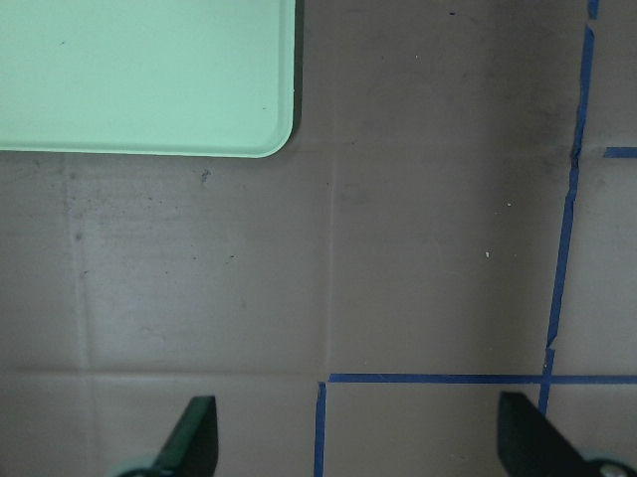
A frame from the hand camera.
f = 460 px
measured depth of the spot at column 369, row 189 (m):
0.438
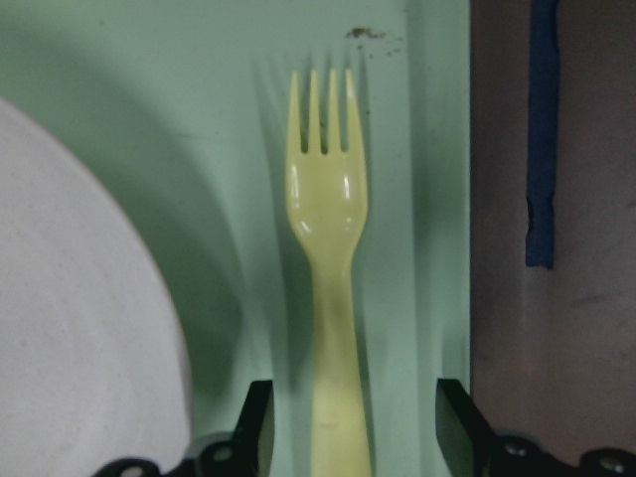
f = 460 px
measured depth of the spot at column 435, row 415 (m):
0.156
